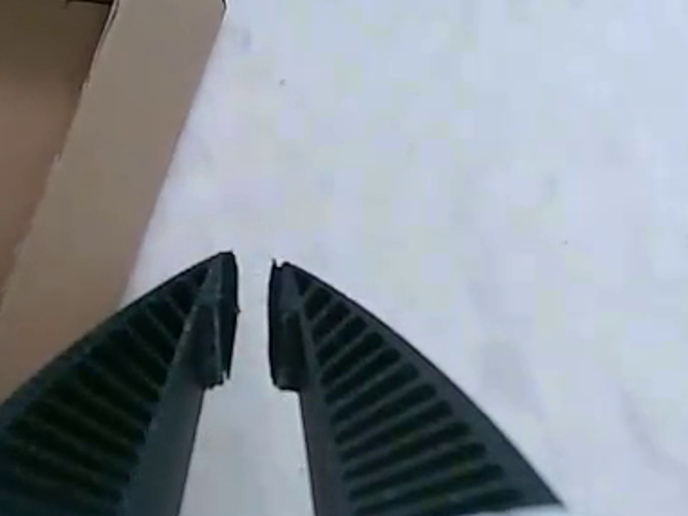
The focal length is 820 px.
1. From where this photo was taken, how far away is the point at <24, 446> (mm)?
Approximately 92mm.
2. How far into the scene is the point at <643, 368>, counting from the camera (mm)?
The point at <643, 368> sits about 184mm away.
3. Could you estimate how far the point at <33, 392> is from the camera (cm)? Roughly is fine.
10cm from the camera.
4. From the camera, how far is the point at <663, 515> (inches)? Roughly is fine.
7in, roughly.
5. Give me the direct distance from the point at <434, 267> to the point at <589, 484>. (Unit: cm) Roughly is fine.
6cm or so.
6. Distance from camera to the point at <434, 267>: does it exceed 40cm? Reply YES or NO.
NO
